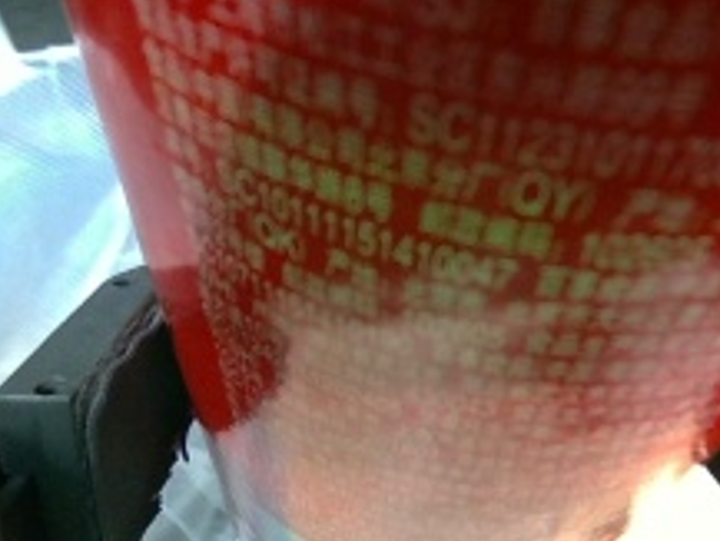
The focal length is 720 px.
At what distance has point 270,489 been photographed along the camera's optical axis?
0.072 m

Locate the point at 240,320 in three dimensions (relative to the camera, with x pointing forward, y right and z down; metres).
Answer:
(0.055, -0.009, 0.004)

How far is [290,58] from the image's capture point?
1.49 inches

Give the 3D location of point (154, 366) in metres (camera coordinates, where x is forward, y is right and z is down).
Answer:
(0.083, -0.023, 0.011)

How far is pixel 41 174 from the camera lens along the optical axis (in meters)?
0.316

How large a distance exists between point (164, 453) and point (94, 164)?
268 mm

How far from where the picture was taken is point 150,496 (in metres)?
0.083

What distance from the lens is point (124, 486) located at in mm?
77

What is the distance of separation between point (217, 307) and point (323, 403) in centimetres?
1.1

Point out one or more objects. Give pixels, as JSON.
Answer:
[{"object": "red can", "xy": [535, 207]}]

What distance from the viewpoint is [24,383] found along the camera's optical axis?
7.1cm

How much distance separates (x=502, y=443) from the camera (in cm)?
5.7

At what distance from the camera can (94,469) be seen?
7.0cm

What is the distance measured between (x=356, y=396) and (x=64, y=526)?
3.7 cm

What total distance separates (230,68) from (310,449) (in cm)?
3.6
